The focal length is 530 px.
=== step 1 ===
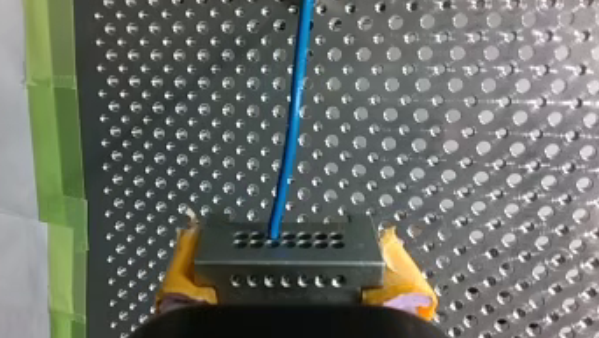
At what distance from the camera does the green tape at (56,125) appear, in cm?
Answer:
44.1 cm
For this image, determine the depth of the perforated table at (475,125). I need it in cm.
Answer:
34.7 cm
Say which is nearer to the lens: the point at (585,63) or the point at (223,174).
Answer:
the point at (585,63)
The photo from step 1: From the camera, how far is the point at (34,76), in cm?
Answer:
43.9 cm
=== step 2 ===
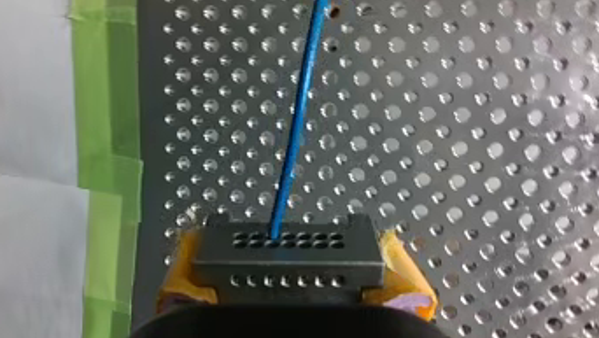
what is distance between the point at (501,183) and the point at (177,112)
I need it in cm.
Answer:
21.2 cm
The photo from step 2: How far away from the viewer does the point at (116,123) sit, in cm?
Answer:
37.0 cm
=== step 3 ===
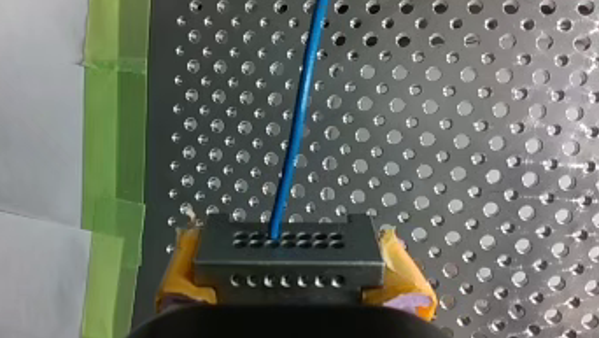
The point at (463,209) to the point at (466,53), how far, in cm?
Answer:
9.5 cm
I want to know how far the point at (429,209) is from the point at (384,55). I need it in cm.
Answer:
10.2 cm
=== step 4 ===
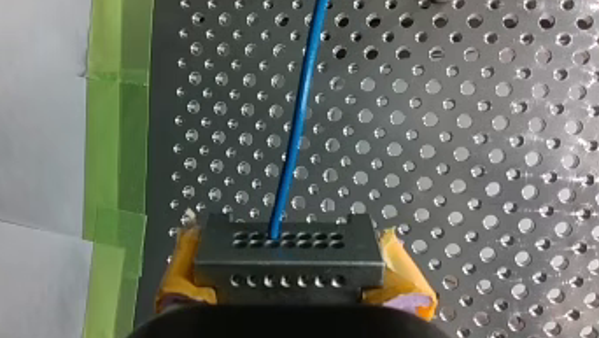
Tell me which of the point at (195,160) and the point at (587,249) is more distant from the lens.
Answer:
the point at (195,160)
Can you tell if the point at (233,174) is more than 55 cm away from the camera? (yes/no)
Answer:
no
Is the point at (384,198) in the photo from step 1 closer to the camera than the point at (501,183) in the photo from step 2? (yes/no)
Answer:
no
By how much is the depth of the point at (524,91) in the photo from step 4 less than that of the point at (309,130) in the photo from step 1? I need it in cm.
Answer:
5.9 cm
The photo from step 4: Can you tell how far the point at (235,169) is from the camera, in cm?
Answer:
36.2 cm
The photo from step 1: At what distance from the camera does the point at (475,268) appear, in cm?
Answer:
36.4 cm
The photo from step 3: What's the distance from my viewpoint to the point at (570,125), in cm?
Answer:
31.4 cm
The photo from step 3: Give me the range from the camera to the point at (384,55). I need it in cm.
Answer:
33.9 cm
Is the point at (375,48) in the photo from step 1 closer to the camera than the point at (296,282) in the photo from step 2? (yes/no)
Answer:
no
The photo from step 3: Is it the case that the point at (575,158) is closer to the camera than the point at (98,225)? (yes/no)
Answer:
yes
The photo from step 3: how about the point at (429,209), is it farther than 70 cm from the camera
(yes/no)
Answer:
no
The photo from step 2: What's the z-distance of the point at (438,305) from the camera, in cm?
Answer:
33.4 cm
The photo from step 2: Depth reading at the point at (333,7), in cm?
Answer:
32.8 cm
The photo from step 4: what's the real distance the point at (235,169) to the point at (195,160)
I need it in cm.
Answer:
3.1 cm
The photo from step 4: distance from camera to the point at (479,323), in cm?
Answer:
33.3 cm
